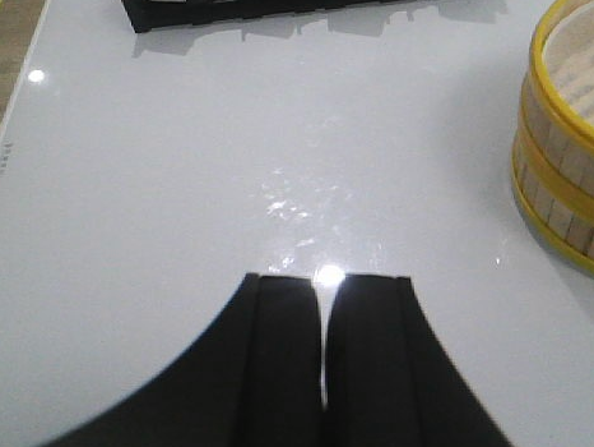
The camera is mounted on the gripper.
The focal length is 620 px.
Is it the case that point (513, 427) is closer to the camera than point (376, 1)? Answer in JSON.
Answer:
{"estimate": true}
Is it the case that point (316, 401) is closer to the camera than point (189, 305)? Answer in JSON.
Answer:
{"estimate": true}
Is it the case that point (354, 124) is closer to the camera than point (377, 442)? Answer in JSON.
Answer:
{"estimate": false}
